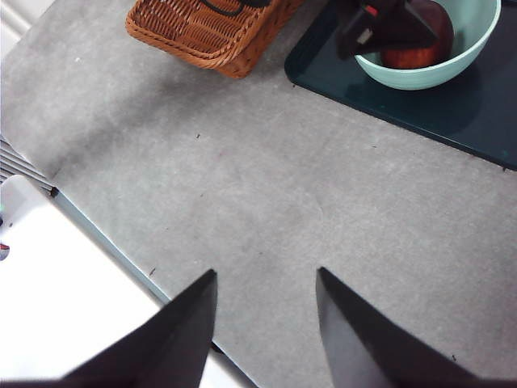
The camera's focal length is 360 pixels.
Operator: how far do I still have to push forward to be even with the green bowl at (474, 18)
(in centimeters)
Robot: 23.5 cm
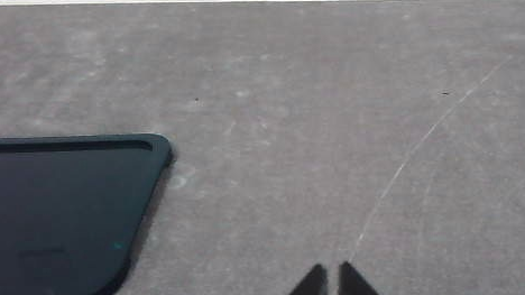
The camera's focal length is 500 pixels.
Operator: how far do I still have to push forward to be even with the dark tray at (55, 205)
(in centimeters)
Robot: 18.3 cm
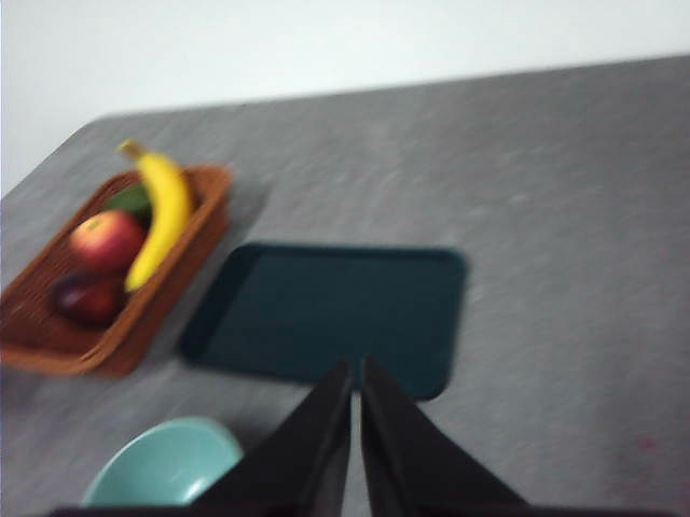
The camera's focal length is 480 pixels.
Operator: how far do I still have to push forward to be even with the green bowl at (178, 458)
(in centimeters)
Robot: 18.5 cm
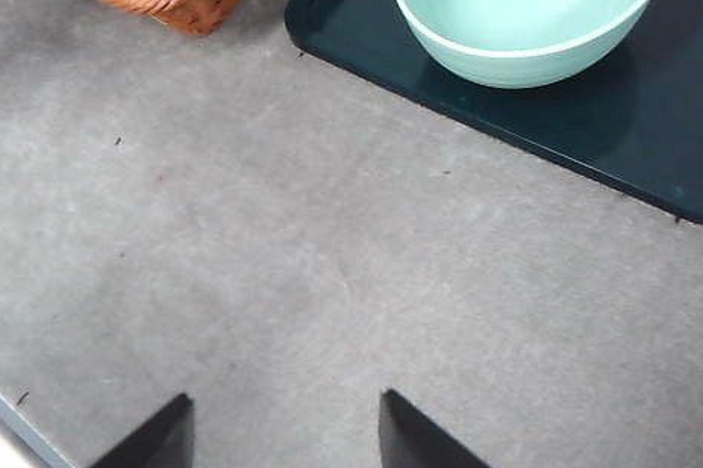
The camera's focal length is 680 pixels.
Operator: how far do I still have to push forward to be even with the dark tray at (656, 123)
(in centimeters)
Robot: 21.1 cm
